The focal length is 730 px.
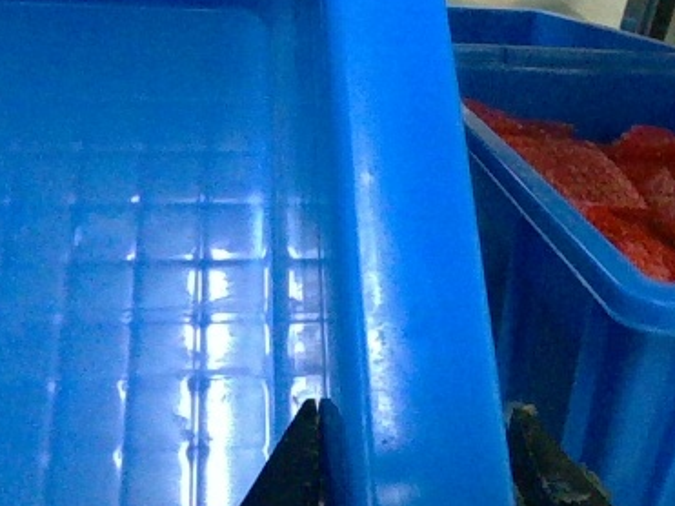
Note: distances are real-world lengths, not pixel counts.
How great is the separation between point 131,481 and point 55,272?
7.3 cm

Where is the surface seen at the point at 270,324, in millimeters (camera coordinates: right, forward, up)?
(-22, 239, -23)

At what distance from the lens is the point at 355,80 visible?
0.092m

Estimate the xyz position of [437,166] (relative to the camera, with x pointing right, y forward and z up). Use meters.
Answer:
(0.012, 0.089, 0.010)

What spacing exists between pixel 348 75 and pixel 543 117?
0.727 meters

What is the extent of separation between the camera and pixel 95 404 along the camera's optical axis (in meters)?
0.221

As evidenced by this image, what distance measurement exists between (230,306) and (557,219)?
18.3 centimetres

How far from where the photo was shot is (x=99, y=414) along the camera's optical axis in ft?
0.721

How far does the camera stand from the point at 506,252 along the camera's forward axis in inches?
17.18

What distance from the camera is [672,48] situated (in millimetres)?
828

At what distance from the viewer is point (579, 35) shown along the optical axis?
1.020 m

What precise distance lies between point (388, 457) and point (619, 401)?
0.285 m

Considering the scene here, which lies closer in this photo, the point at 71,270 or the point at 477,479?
the point at 477,479

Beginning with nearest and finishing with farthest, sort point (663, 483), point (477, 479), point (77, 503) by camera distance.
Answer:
point (477, 479) → point (77, 503) → point (663, 483)

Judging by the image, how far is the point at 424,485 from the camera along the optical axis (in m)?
0.072

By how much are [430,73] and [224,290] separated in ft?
0.532

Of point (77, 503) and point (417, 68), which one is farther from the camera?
point (77, 503)

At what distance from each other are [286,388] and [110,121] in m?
0.114

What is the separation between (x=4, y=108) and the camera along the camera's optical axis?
0.849 feet

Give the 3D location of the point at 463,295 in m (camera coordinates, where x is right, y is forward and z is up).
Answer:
(0.014, 0.082, -0.005)

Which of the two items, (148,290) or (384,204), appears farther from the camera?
(148,290)

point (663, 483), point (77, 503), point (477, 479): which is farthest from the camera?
point (663, 483)

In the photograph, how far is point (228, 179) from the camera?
0.841 ft
